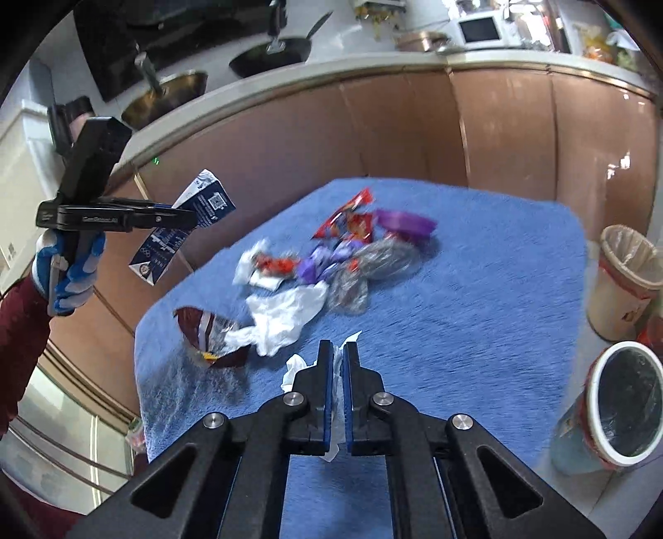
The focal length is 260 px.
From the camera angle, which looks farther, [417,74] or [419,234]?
[417,74]

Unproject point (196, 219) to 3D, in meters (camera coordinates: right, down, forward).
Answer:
(-0.126, -0.055, 0.198)

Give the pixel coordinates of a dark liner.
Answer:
(626, 402)

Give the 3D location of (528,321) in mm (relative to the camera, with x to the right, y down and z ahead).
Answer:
(177, 37, 186)

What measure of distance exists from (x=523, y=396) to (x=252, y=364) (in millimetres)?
259

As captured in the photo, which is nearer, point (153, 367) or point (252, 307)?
point (252, 307)

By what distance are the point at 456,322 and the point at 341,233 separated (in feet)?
0.612

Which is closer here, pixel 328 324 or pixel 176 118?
pixel 328 324

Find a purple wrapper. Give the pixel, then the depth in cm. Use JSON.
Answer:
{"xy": [408, 222], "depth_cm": 28.4}

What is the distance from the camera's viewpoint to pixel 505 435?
0.128 m

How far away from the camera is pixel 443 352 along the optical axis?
201 millimetres

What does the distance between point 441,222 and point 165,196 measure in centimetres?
56.4

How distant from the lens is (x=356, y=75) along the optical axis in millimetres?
571

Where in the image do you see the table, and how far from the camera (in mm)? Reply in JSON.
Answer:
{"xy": [477, 299], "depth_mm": 228}

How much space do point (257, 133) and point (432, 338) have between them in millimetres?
580

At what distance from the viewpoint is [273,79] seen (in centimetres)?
46.1

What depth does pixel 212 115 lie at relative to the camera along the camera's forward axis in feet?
1.435

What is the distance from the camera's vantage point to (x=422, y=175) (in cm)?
87.4

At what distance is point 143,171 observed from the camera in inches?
15.92

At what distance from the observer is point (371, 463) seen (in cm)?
15.0
